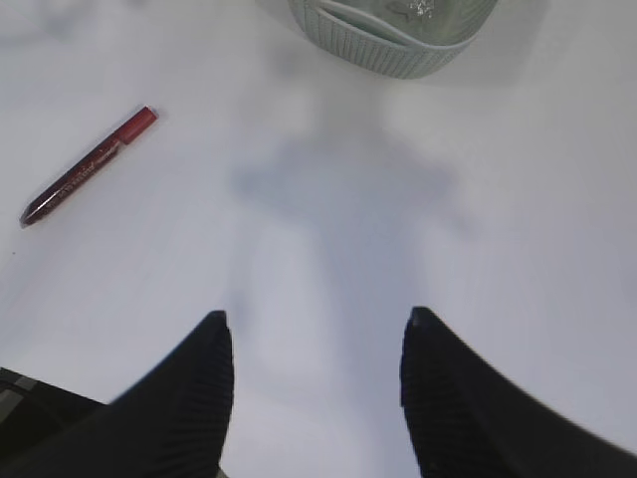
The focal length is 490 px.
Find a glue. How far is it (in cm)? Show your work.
Position in the image: (90, 167)
Edges: (21, 224), (152, 110)
Apparent size = √((152 - 21)² + (224 - 110)²) = 174 px
Real size ≈ 13.0 cm
Distance = focal length · real size / apparent size = 490 · 13.0 / 174 = 36.6 cm
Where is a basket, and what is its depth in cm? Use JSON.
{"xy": [383, 45], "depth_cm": 33.7}
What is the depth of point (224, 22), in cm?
40.9
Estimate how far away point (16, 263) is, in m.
0.38
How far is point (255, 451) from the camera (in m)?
0.37
